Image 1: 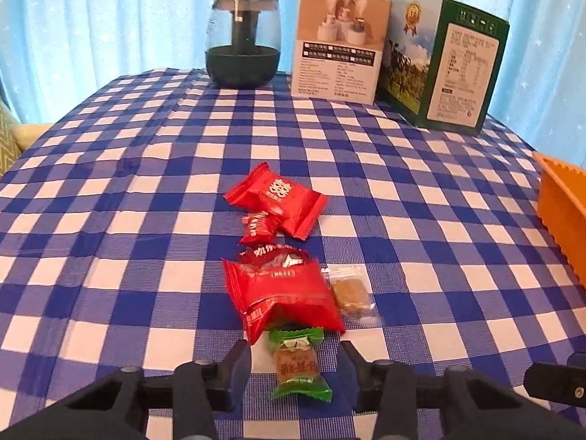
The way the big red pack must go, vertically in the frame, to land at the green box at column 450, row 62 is up.
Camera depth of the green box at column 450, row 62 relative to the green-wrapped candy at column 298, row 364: farther.
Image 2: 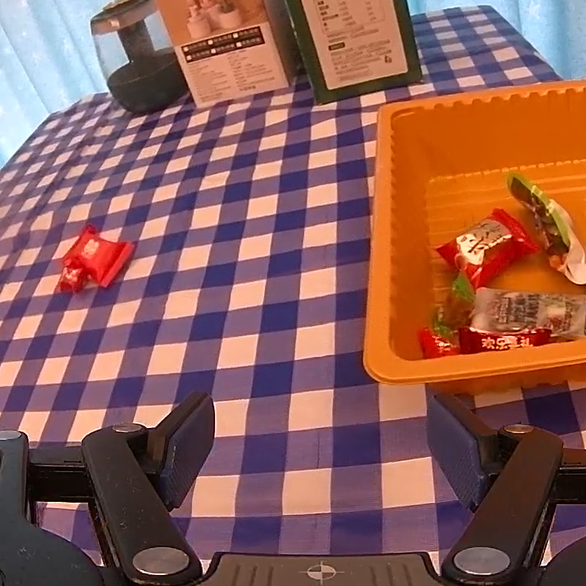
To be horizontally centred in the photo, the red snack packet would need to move left.
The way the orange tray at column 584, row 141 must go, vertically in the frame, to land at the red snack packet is down.
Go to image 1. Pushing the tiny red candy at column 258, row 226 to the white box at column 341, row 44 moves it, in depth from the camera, farther
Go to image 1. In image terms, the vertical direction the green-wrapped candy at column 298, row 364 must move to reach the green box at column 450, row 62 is up.
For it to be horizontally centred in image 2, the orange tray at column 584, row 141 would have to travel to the left.
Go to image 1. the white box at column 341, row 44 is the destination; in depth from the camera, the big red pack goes farther
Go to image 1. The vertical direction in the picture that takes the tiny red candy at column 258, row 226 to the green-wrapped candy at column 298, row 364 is down.
